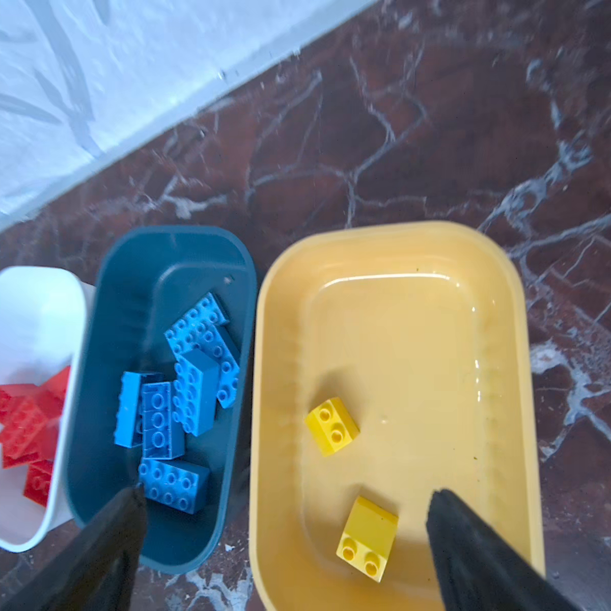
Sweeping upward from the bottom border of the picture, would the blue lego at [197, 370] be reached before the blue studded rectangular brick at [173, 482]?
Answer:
no
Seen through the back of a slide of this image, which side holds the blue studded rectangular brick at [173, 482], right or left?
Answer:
right
